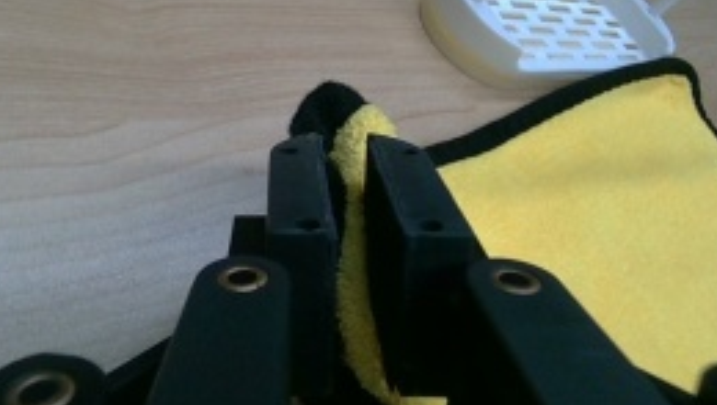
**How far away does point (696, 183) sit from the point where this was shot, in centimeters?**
31.0 centimeters.

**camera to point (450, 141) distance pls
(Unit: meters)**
0.241 meters.

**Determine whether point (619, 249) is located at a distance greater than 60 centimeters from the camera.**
Nope.

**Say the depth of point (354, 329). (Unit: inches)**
3.7 inches.

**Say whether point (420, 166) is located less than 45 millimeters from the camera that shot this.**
Nope.

